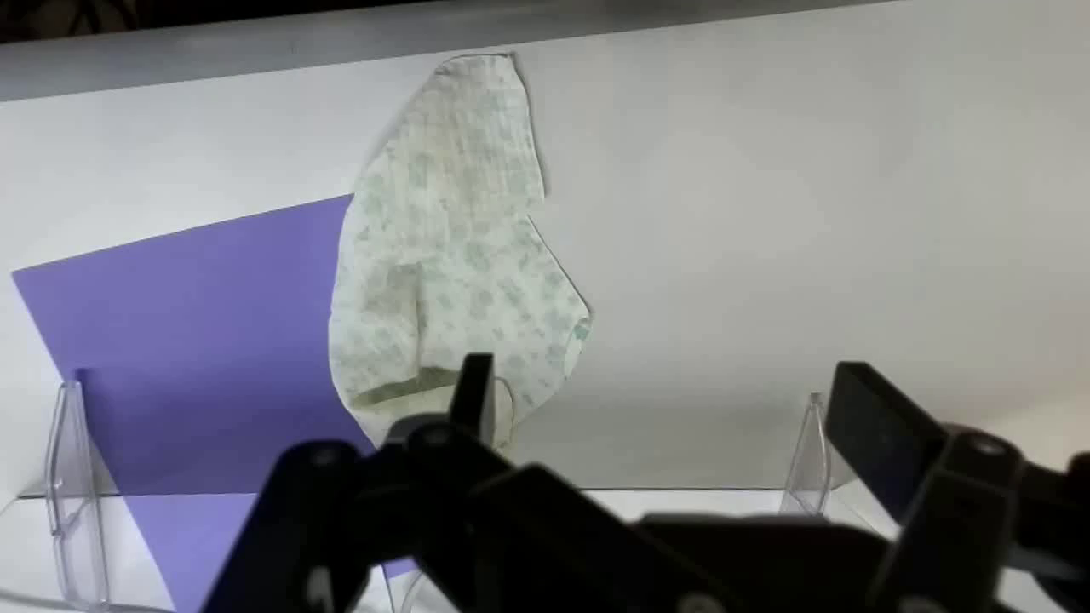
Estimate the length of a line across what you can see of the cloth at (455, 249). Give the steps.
True size ≈ 16.2 cm
Edge pixels: (339, 247), (549, 252)
Apparent size = √((549 − 339)² + (252 − 247)²) = 210 px
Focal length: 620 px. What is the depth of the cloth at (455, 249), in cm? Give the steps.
Distance = focal length × true size / apparent size = 620 × 16.2 / 210 = 47.8 cm
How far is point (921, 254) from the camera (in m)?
0.577
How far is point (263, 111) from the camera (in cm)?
43.2
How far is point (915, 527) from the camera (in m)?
0.087
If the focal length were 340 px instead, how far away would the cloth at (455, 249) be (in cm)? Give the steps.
Distance = focal length × true size / apparent size = 340 × 16.2 / 210 = 26.2 cm
